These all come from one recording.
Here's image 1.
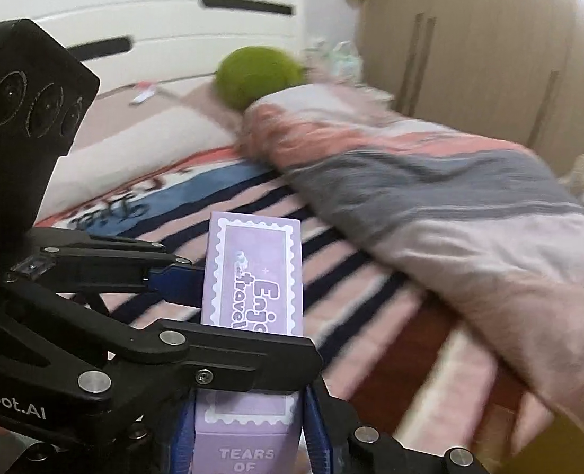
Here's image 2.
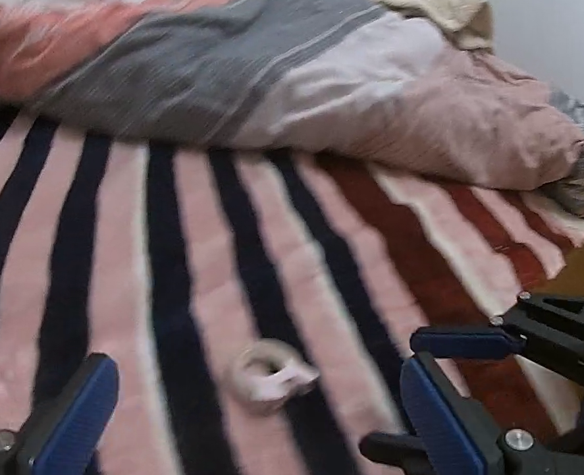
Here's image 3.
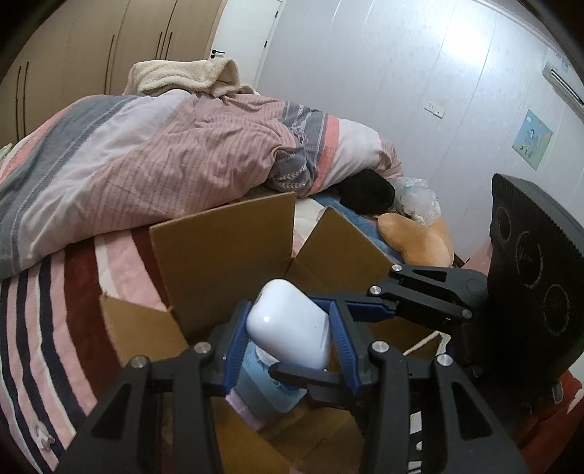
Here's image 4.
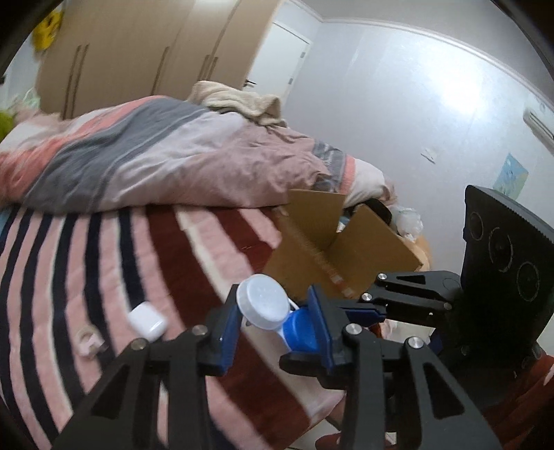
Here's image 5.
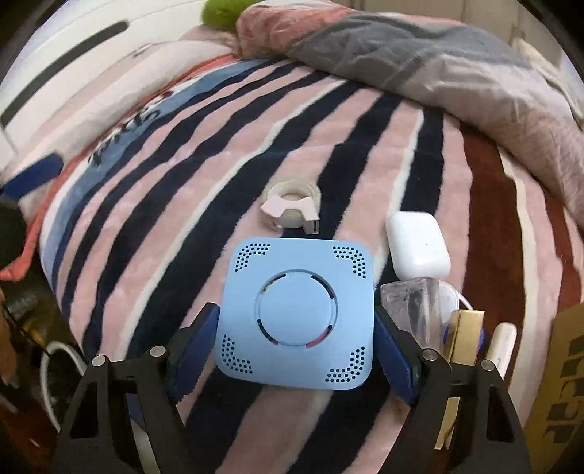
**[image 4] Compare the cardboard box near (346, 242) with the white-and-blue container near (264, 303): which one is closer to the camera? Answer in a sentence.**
Of the two, the cardboard box near (346, 242) and the white-and-blue container near (264, 303), the one nearest the camera is the white-and-blue container.

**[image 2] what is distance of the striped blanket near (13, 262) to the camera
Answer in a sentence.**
Judging by eye, the striped blanket near (13, 262) is 23.3 cm from the camera.

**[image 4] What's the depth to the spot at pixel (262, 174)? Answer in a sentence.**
From the lens, the spot at pixel (262, 174) is about 51.9 cm away.

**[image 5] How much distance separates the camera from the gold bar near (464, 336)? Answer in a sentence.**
Looking through the camera, the gold bar near (464, 336) is about 8.7 cm away.

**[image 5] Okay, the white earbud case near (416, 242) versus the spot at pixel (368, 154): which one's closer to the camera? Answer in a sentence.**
From the camera's viewpoint, the closer of the white earbud case near (416, 242) and the spot at pixel (368, 154) is the white earbud case near (416, 242).

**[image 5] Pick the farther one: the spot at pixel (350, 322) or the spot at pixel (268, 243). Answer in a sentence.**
Of the spot at pixel (350, 322) and the spot at pixel (268, 243), the one sitting further away is the spot at pixel (268, 243).

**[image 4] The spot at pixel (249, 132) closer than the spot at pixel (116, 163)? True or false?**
False

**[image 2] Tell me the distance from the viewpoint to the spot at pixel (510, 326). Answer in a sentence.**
From where the picture was taken, the spot at pixel (510, 326) is about 17.8 cm away.

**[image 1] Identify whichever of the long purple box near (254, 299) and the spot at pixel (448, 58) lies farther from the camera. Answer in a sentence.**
Of the long purple box near (254, 299) and the spot at pixel (448, 58), the more distant from the viewpoint is the spot at pixel (448, 58).

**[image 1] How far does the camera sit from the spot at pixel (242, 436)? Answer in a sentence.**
Seen from the camera, the spot at pixel (242, 436) lies at a depth of 7.4 cm.

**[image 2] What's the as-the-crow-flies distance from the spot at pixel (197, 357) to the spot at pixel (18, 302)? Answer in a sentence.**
The distance from the spot at pixel (197, 357) to the spot at pixel (18, 302) is 12.2 cm.

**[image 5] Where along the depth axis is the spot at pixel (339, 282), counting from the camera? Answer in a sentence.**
In camera coordinates, the spot at pixel (339, 282) has a depth of 10.7 cm.

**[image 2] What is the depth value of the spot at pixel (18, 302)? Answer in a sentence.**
The distance between the camera and the spot at pixel (18, 302) comes out to 21.2 cm.

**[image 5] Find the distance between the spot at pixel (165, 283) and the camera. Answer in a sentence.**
The distance from the camera to the spot at pixel (165, 283) is 13.9 cm.

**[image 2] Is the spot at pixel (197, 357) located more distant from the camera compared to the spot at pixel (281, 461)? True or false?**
True

